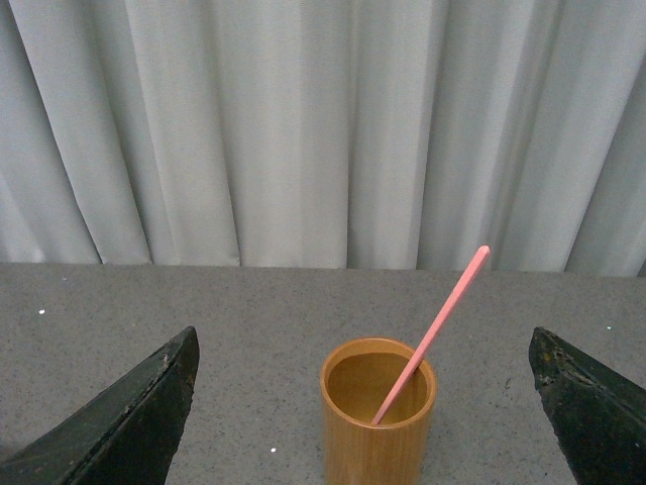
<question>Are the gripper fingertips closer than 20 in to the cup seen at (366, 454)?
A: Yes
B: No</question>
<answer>A</answer>
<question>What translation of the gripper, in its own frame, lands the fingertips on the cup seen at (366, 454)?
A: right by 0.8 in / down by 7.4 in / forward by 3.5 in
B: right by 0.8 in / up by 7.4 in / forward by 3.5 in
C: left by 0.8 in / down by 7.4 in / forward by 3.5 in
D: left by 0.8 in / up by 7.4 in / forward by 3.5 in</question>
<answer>A</answer>
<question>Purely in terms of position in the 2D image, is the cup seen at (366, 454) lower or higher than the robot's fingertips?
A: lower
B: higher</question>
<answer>A</answer>
